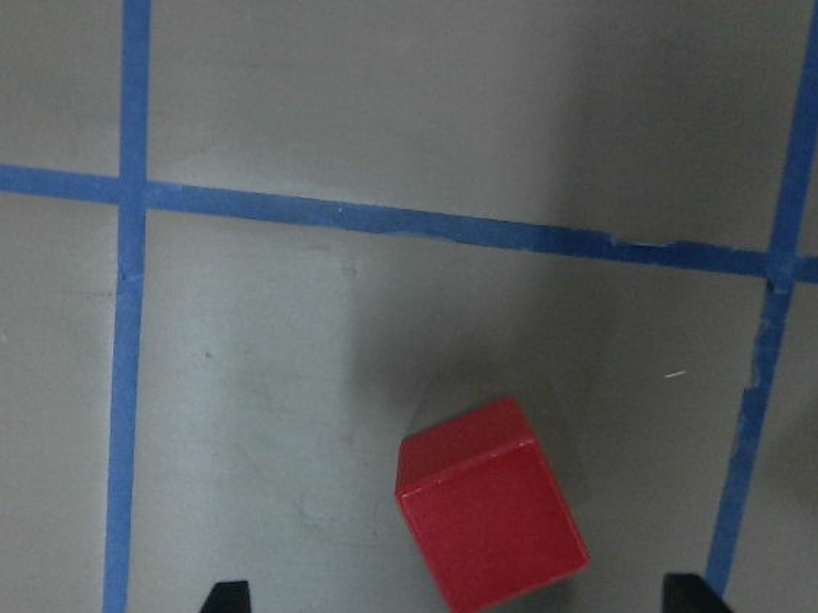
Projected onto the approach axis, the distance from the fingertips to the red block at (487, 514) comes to 0.05 m.
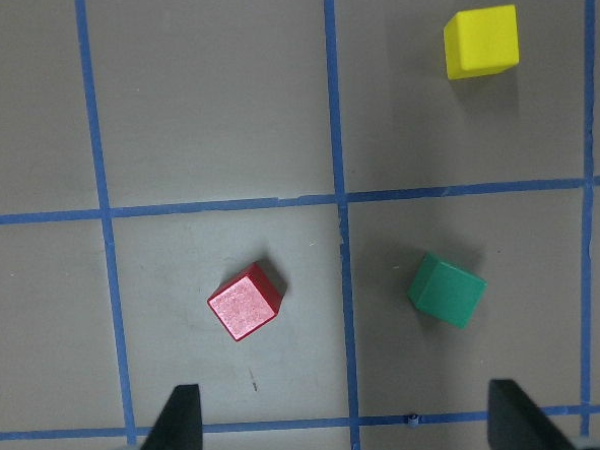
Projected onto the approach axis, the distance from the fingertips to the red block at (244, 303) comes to 0.27 m.
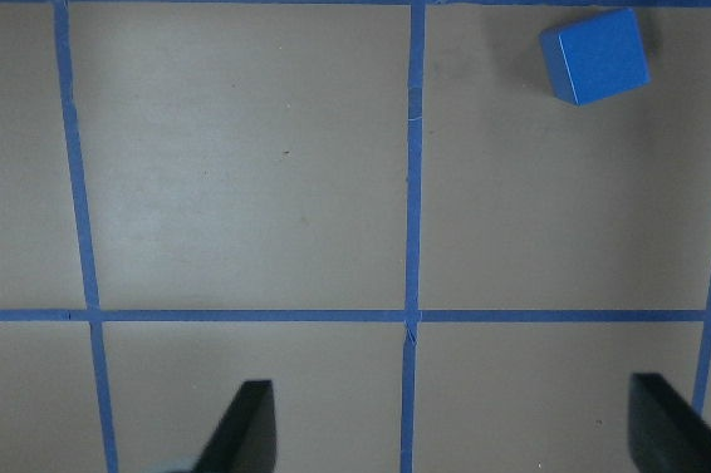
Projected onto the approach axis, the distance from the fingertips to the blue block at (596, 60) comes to 0.22 m.
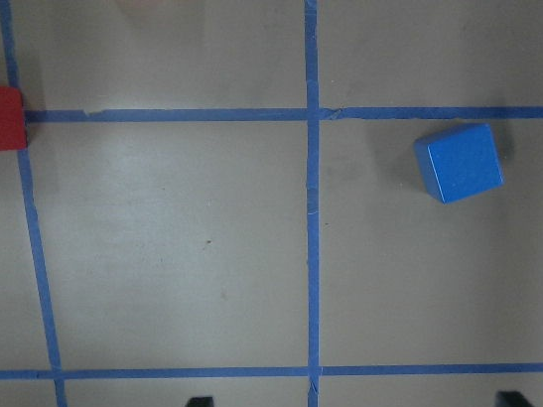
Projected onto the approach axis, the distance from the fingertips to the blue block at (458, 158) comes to 0.20 m.
